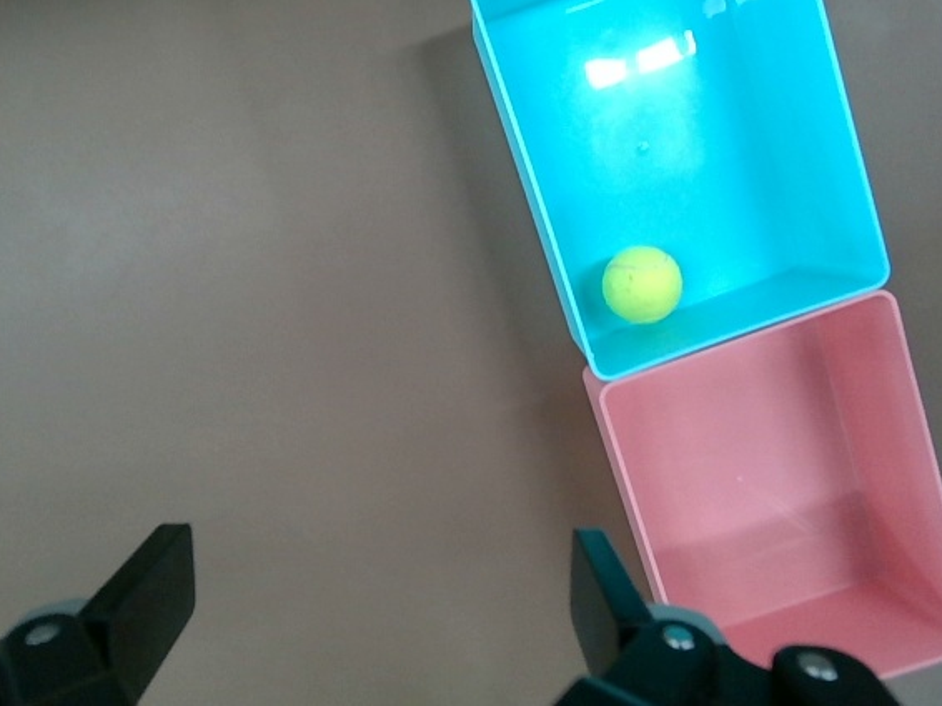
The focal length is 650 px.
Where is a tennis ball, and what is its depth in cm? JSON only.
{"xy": [643, 277], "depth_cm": 53.2}
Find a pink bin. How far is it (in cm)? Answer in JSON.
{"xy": [771, 452], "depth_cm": 61.0}
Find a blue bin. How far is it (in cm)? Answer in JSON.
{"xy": [656, 52], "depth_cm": 56.5}
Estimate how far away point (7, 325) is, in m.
0.588
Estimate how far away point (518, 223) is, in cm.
58.1
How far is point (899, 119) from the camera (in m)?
0.571
